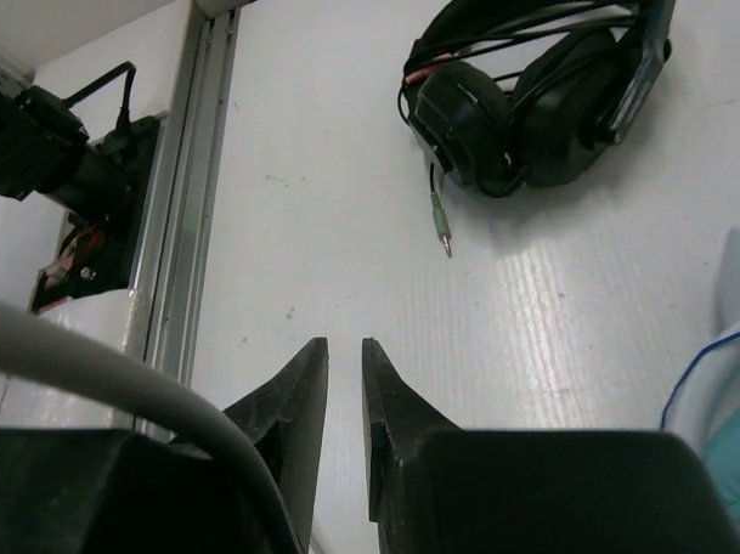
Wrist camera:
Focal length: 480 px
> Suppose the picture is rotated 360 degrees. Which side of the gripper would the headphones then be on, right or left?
right
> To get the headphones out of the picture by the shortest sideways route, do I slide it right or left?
right
